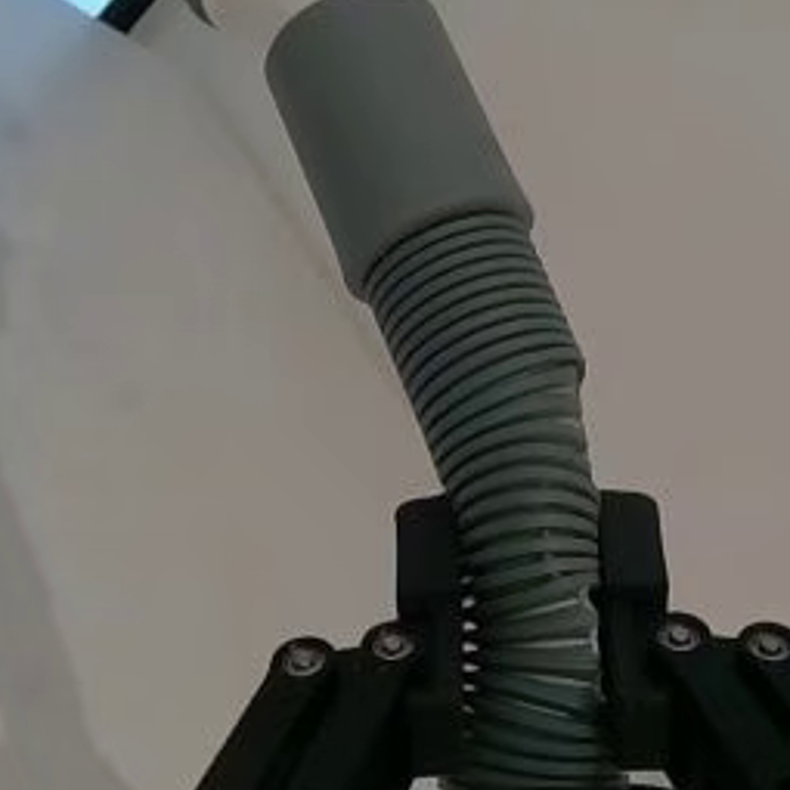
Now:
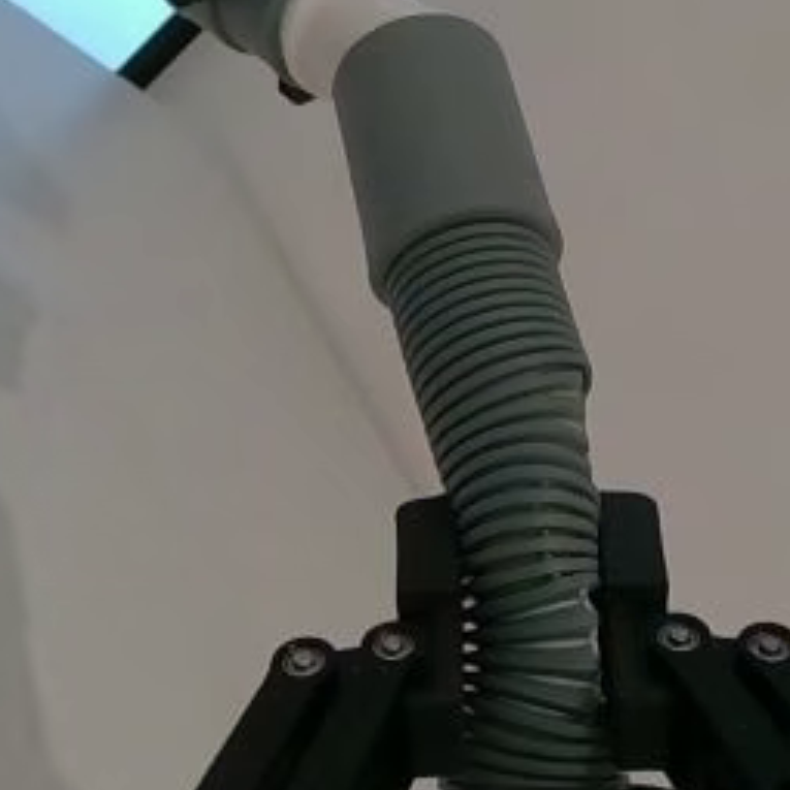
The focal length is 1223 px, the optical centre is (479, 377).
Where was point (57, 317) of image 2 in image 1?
[48, 273]
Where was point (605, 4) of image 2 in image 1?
out of view
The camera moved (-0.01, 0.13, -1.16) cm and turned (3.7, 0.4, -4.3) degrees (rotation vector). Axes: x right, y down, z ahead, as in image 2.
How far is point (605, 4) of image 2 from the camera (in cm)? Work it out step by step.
In image 1: out of view, so can't triangulate
Depth by eye ≈ 75.8 cm
